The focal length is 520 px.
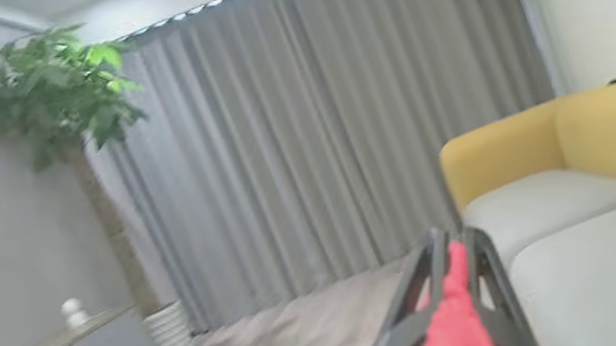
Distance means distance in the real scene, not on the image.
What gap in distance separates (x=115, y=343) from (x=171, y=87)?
1.843m

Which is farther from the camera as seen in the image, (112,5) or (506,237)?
(112,5)

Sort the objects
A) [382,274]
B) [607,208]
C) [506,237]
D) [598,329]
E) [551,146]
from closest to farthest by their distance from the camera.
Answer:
[598,329]
[607,208]
[506,237]
[551,146]
[382,274]

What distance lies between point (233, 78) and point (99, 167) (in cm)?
101.7

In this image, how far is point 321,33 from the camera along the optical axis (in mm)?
3633

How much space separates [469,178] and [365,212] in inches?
42.09

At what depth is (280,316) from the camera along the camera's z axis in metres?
3.370

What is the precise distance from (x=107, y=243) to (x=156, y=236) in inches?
18.38

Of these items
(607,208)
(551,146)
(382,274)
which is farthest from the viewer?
(382,274)

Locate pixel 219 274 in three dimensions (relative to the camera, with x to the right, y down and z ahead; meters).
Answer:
(-0.582, 0.707, 3.811)

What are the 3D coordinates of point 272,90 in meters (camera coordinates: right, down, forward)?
(-0.215, -0.555, 3.708)

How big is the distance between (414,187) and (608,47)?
162.9 cm

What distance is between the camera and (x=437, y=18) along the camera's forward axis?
11.397 ft

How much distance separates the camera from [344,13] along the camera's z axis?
359.9 centimetres

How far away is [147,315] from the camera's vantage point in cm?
317.6

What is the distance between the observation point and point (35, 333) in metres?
2.715

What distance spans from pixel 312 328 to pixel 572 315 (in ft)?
6.706

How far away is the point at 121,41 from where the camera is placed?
387.4 cm

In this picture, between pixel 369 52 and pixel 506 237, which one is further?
pixel 369 52

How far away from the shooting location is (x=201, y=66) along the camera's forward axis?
3.799 m

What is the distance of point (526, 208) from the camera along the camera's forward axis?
177.6cm

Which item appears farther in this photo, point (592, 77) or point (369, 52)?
point (369, 52)

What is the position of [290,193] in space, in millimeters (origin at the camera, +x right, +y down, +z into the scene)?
(-104, 143, 3704)
